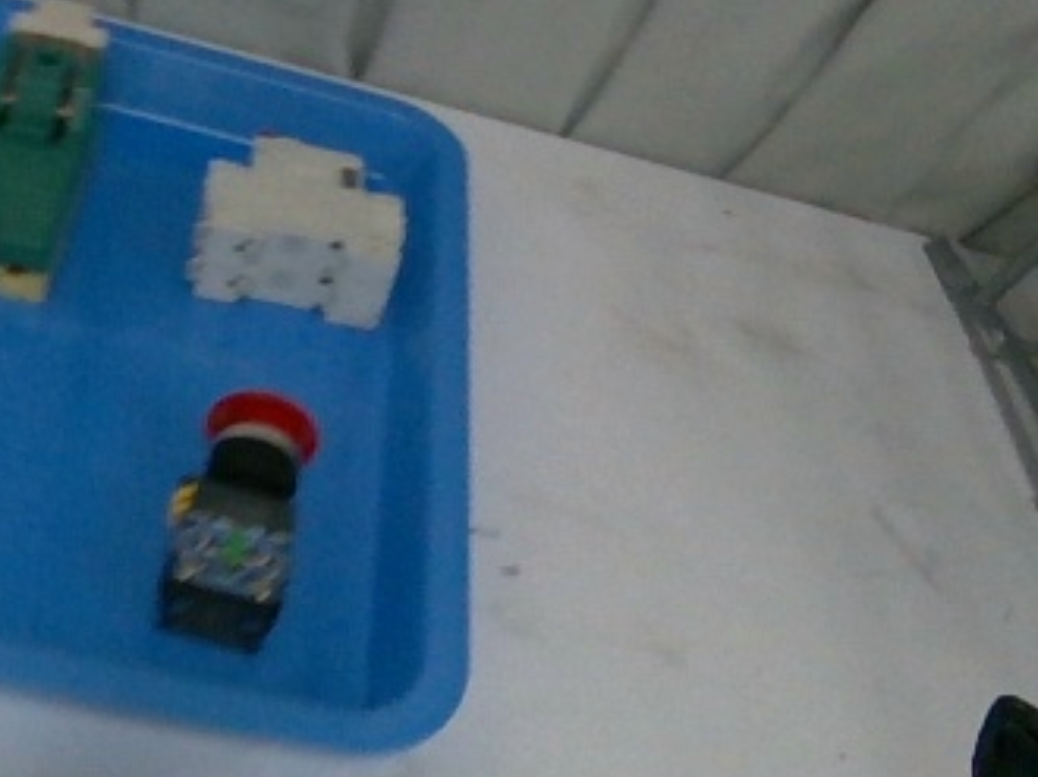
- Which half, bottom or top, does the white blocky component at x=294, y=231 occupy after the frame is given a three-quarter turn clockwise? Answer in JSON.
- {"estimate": "bottom"}
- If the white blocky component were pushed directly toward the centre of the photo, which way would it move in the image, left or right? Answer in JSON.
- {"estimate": "right"}
